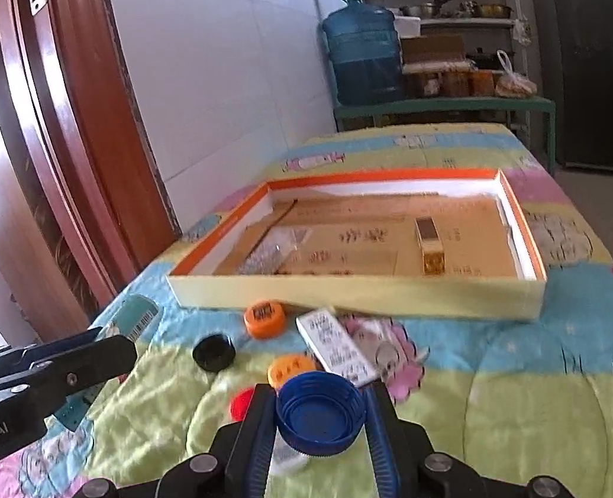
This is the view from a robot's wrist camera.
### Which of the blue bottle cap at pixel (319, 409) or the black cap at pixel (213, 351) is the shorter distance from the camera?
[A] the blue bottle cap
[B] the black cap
A

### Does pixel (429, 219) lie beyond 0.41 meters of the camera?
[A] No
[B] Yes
A

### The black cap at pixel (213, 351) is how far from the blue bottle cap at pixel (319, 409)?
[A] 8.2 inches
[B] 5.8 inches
B

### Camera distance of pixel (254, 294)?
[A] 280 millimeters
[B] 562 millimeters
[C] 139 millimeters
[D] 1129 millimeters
A

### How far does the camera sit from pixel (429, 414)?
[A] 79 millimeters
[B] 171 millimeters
B

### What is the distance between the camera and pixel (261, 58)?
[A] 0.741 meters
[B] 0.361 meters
A

